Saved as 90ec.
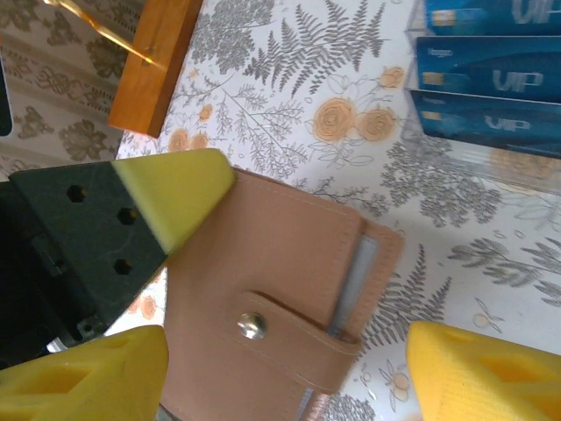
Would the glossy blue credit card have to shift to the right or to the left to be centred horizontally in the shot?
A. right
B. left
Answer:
B. left
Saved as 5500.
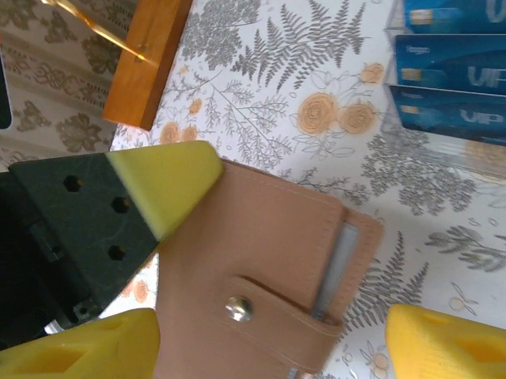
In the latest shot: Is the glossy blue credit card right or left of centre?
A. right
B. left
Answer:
A. right
